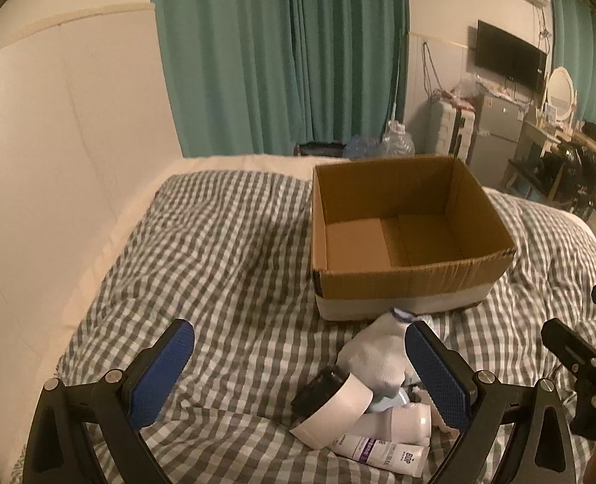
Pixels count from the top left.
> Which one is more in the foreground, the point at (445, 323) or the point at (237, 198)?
The point at (445, 323)
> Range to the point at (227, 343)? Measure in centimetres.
28.6 centimetres
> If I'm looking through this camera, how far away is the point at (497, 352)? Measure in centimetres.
22.1 centimetres
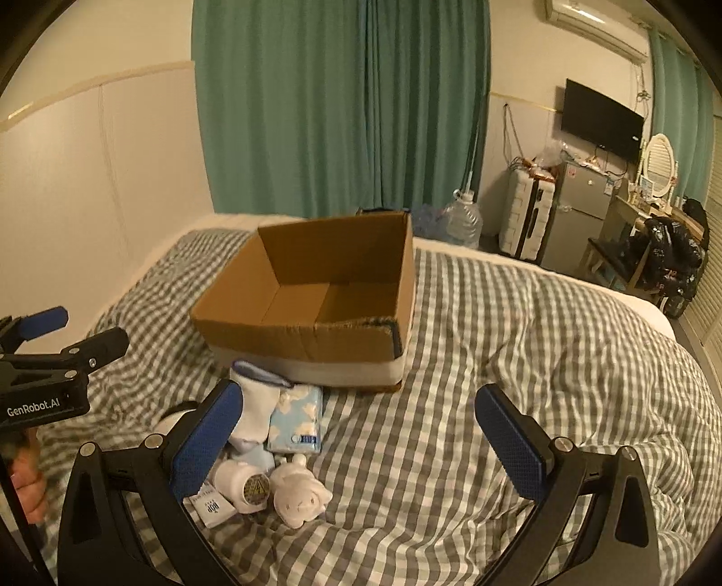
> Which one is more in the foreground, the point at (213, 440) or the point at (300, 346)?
The point at (213, 440)
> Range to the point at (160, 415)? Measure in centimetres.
27.7 centimetres
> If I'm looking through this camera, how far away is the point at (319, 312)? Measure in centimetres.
40.6 centimetres
